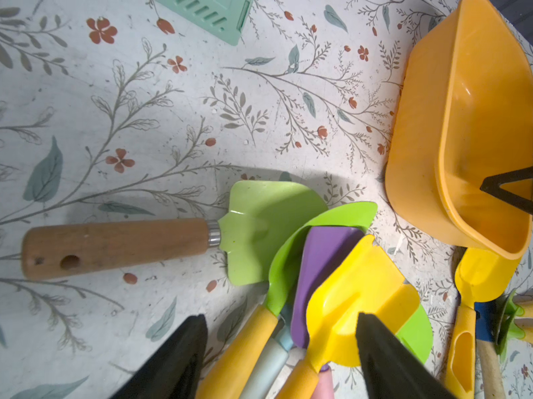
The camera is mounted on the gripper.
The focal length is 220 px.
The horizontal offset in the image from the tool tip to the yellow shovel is 59 millimeters right.
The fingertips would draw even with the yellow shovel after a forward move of 54 millimeters.
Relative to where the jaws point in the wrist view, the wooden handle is 19 millimeters up.
